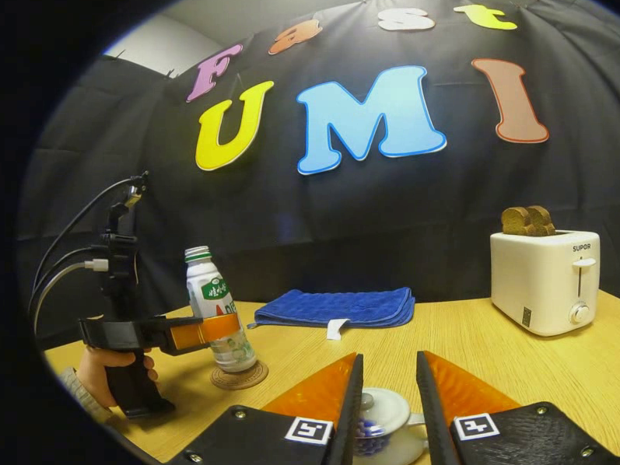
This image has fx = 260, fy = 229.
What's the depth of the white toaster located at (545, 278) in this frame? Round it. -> Approx. 0.19 m.
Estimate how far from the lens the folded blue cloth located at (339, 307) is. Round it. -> Approx. 0.51 m.
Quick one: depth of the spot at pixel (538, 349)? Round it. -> Approx. 0.17 m.
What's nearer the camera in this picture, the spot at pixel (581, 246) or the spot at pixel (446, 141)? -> The spot at pixel (581, 246).
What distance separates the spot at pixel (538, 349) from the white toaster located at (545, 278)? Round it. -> Approx. 0.10 m.
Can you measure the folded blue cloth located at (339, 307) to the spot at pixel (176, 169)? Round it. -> Approx. 0.67 m.
